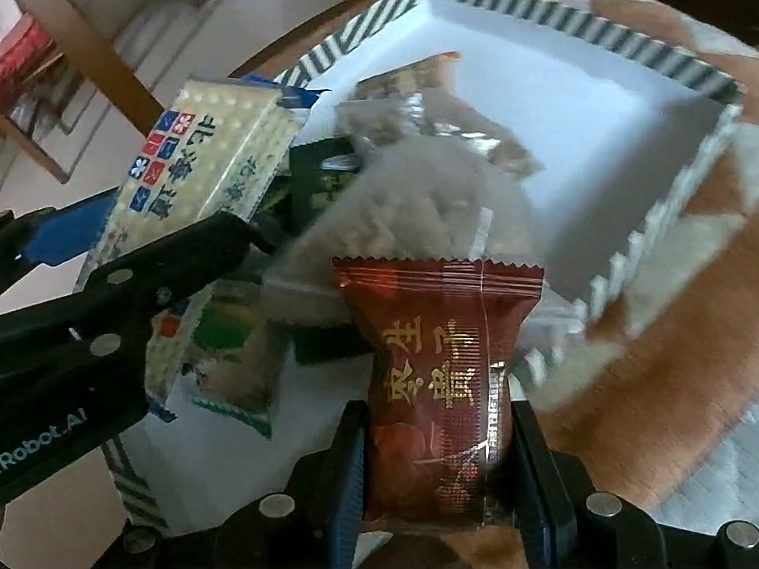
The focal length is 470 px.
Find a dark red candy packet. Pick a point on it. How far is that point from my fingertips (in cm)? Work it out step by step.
Where the fingertips would meet: pixel (432, 427), depth ≈ 12.9 cm
Dark red candy packet: pixel (440, 325), depth ≈ 10.8 cm
Ahead = object depth − fingertip depth = 10.8 − 12.9 = -2.1 cm
Right of the fingertips ≈ 0.2 cm
Down from the fingertips ≈ -3.0 cm
Distance = √(ahead² + right² + down²) = √((-2.1)² + 0.2² + (-3.0)²) = 3.7 cm
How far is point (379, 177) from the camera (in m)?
0.141
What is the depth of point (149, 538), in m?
0.062
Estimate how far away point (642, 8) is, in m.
0.269
